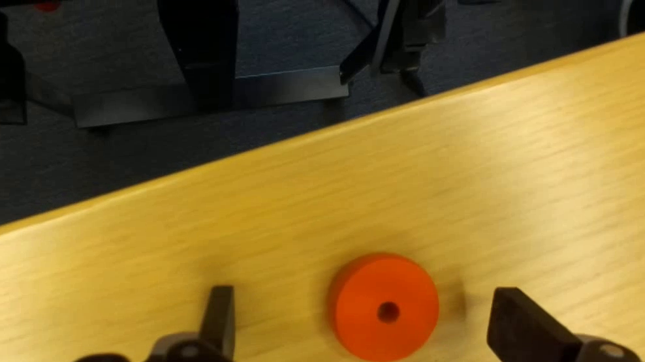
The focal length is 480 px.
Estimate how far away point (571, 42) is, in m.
1.152
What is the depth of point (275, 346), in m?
0.167
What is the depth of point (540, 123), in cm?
16.5
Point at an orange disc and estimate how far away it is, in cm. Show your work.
Pixel: (383, 291)
Edge pixels: (372, 254), (396, 359)
Span in pixels = √((396 − 372)² + (359 − 254)²) = 108 px
Physical span ≈ 3.7 cm
Distance = focal length × physical span ÷ span in pixels = 480 × 3.7 ÷ 108 = 16.4 cm
